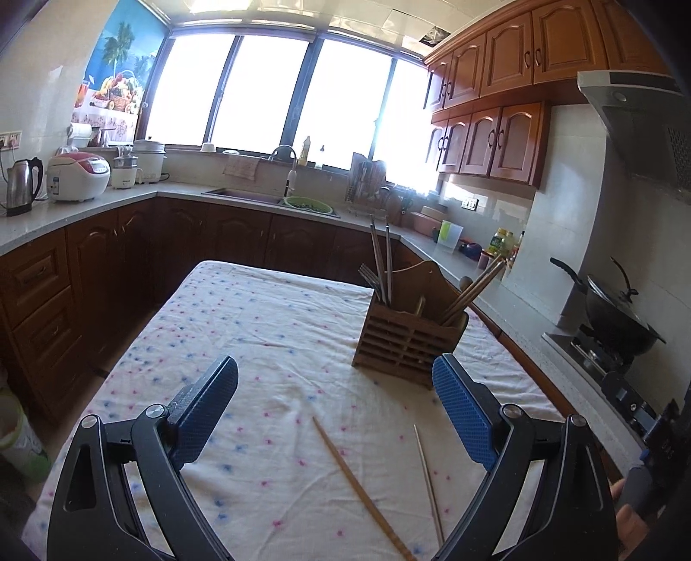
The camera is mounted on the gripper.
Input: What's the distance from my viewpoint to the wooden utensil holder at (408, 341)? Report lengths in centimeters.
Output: 37.1
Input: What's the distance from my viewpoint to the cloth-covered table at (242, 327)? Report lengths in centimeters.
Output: 42.8
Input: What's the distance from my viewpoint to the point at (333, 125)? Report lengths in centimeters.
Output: 181.4
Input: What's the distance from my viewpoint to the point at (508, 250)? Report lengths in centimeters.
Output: 117.5
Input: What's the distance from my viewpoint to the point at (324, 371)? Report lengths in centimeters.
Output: 38.0
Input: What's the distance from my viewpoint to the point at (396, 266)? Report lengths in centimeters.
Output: 142.8
